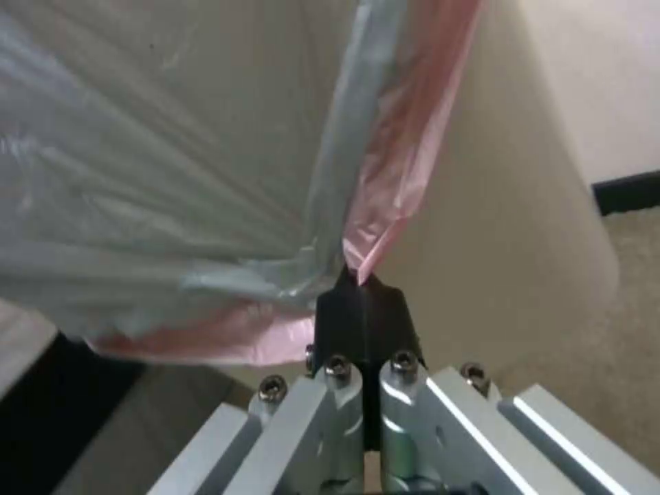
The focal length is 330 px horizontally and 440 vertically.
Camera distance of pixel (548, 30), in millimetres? 518 mm
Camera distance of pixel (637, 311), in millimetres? 463 mm
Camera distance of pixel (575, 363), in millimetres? 457 mm
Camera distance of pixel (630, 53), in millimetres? 492 mm
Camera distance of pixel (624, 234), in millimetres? 548 mm
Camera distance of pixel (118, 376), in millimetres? 516 mm
